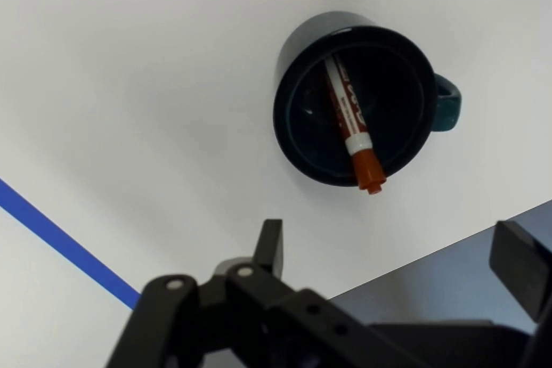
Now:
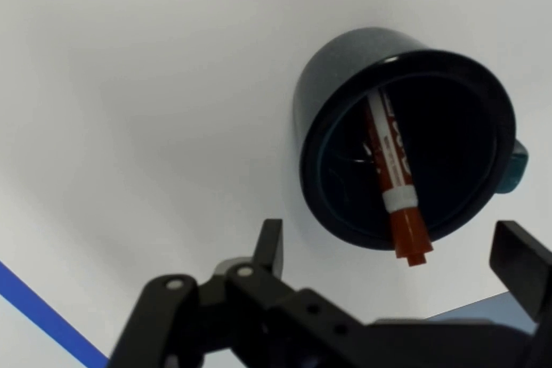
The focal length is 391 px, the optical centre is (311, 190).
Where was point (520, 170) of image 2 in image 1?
[455, 110]
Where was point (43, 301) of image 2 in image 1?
[103, 264]
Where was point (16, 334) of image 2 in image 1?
[86, 294]
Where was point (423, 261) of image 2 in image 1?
[380, 190]
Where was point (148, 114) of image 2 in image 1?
[164, 103]
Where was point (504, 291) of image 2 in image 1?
[488, 226]
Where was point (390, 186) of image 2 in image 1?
[349, 135]
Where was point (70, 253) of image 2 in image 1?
[119, 223]
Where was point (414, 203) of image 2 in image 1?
[369, 146]
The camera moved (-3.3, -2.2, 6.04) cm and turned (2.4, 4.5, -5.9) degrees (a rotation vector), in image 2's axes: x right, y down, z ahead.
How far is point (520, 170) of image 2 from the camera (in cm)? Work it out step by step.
In image 1: (455, 110)
Lens distortion: small
With the camera's turn undone = (455, 110) rotated by (-2.4, -4.5, 5.9) degrees = (427, 142)
Disparity in x = 427 − 520 = -93 px
Pixels from centre = 427 − 311 = 116 px
Depth = (focal length × move right − pixels from centre × move ahead) ÷ disparity = (391 × (-3.3) − 116 × 6.04) ÷ (-93) = (-1290.3 − 700.64) ÷ (-93) = -1990.94 ÷ (-93) = 21.4 cm
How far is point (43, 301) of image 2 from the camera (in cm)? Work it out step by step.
In image 1: (103, 264)
Lens distortion: small
With the camera's turn undone = (103, 264) rotated by (-2.4, -4.5, 5.9) degrees = (52, 260)
Disparity in y = 260 − 301 = -41 px
Pixels from centre = 260 − 190 = 70 px
Depth = (focal length × move down − pixels from centre × move ahead) ÷ disparity = (391 × (-2.2) − 70 × 6.04) ÷ (-41) = (-860.2 − 422.8) ÷ (-41) = -1283 ÷ (-41) = 31.3 cm
